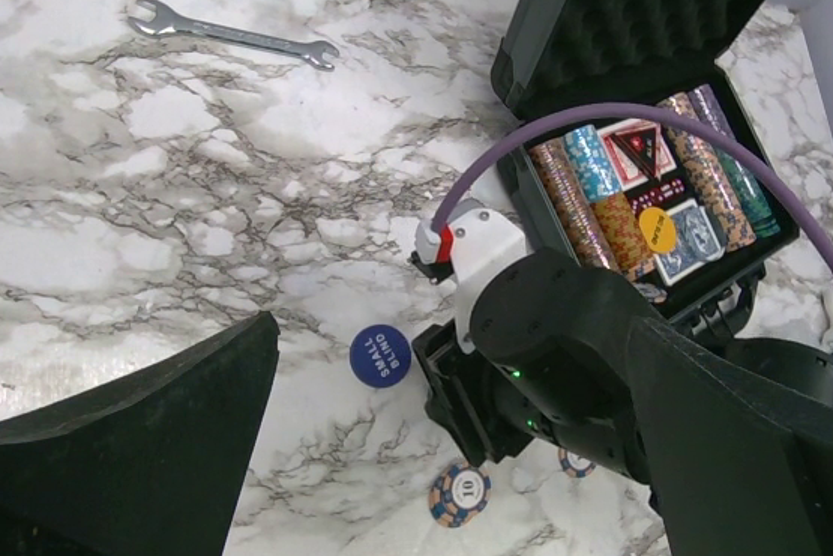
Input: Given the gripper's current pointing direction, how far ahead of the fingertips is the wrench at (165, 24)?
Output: about 32.8 centimeters
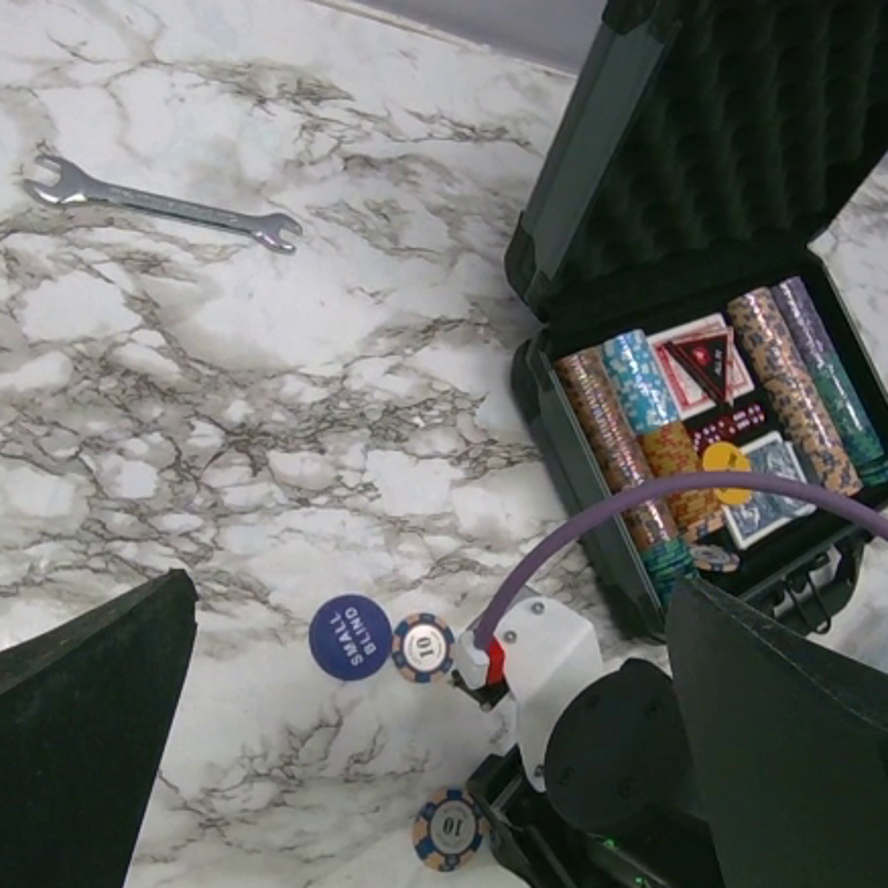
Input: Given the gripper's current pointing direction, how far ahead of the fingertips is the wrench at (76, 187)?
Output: about 33.4 centimeters
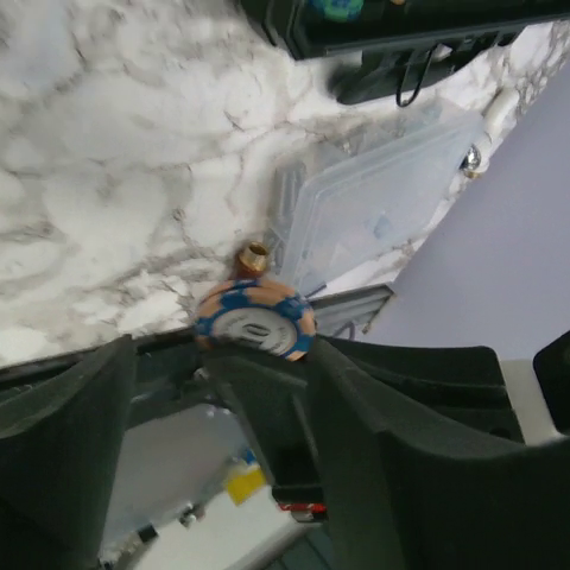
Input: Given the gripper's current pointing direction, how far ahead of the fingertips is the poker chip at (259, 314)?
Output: about 0.8 centimeters
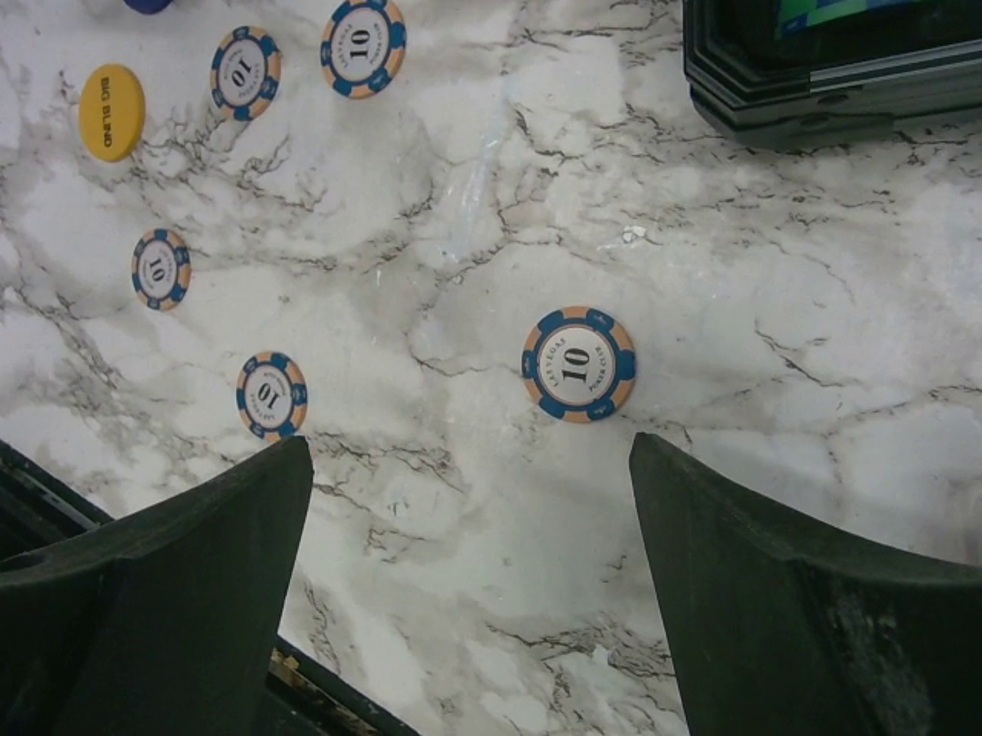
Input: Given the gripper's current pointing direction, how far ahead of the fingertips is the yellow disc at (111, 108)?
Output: about 21.6 centimeters
